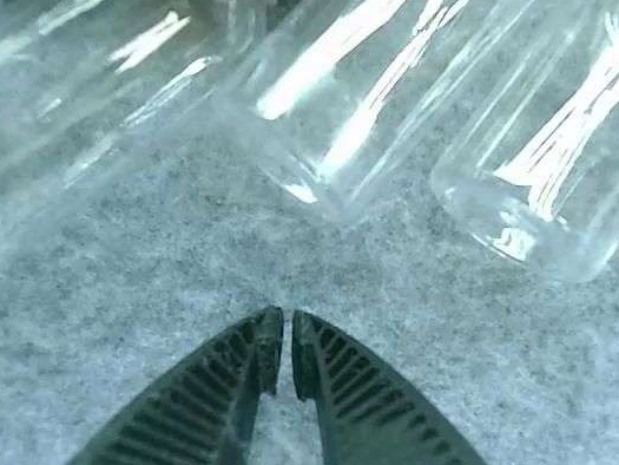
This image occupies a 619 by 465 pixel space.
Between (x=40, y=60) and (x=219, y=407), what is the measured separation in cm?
10.6

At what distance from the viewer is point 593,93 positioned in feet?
0.46

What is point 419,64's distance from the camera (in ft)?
0.47

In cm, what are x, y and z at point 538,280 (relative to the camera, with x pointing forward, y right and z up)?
(13.6, 5.9, -1.2)

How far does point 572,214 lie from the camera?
138 millimetres

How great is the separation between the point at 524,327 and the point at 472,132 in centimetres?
5.2

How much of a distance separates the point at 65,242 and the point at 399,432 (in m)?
0.10

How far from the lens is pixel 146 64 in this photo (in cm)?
14.3

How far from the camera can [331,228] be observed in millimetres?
137

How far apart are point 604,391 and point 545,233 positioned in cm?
4.2

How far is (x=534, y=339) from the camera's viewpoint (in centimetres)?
13.4

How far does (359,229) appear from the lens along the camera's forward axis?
0.14 m

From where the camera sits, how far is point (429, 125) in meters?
0.14

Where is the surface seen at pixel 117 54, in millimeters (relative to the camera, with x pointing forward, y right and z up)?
(144, -51, 48)

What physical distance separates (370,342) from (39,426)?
0.08 meters

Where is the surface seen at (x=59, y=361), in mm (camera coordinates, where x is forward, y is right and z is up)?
(134, -61, -32)

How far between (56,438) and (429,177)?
0.11m

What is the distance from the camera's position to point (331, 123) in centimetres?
14.1
